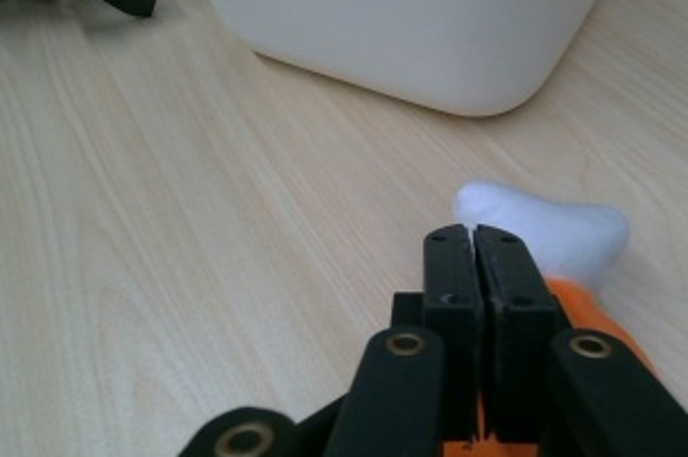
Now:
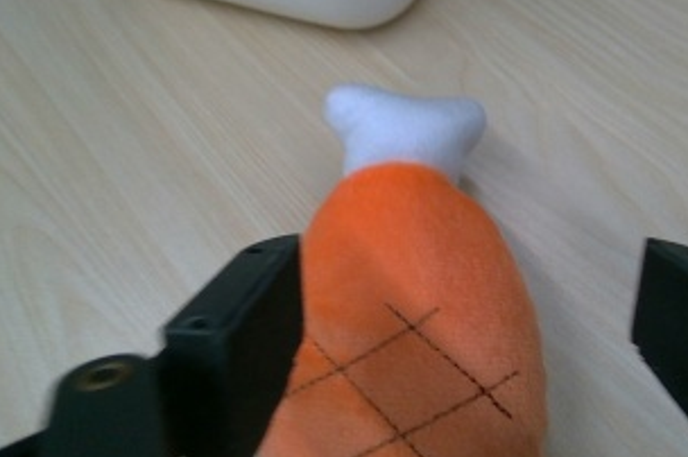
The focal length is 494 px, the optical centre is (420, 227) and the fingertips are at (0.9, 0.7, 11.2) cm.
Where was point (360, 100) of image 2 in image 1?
[499, 201]
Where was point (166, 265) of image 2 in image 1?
[250, 352]
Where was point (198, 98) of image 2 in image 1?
[301, 173]
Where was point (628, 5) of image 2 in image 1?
out of view
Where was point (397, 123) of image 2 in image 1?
[541, 230]
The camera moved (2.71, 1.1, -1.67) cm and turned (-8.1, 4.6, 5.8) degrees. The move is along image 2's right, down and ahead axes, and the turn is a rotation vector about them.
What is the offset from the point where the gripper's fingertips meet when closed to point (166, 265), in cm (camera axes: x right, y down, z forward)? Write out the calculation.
Match in image 1: (250, 352)
Lens distortion: small
Without the rotation = (250, 352) rotated by (8.1, -4.6, -5.8) degrees = (220, 301)
Shift in x = 220 - 166 = 54 px
Pixels from centre = 220 - 420 = -200 px
Depth = (focal length * move right - pixels from centre * move ahead) / shift = (494 * 2.71 - (-200) * (-1.67)) / 54 = (1338.74 - 334) / 54 = 1004.74 / 54 = 18.6 cm
Right of the camera = (x - centre x) * depth / focal length = (166 - 420) * 18.6 / 494 = -9.6 cm
Down from the camera = (y - centre y) * depth / focal length = (265 - 227) * 18.6 / 494 = 1.4 cm
From the fingertips = (right, down, depth) - fingertips = (-9.6, 1.4, 18.6) - (0.9, 0.7, 11.2) = (-10.5, 0.7, 7.4) cm
Between the fingers? no
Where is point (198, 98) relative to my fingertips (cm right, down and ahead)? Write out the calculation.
Match in image 1: (301, 173)
Lens distortion: small
Without the rotation = (301, 173) rotated by (8.1, -4.6, -5.8) degrees = (246, 114)
Shift in x = 246 - 198 = 48 px
Pixels from centre = 246 - 420 = -174 px
Depth = (focal length * move right - pixels from centre * move ahead) / shift = (494 * 2.71 - (-174) * (-1.67)) / 48 = (1338.74 - 290.58) / 48 = 1048.16 / 48 = 21.8 cm
Right of the camera = (x - centre x) * depth / focal length = (198 - 420) * 21.8 / 494 = -9.8 cm
Down from the camera = (y - centre y) * depth / focal length = (98 - 227) * 21.8 / 494 = -5.7 cm
From the fingertips = (right, down, depth) - fingertips = (-9.8, -5.7, 21.8) - (0.9, 0.7, 11.2) = (-10.7, -6.4, 10.6) cm
Between the fingers? no
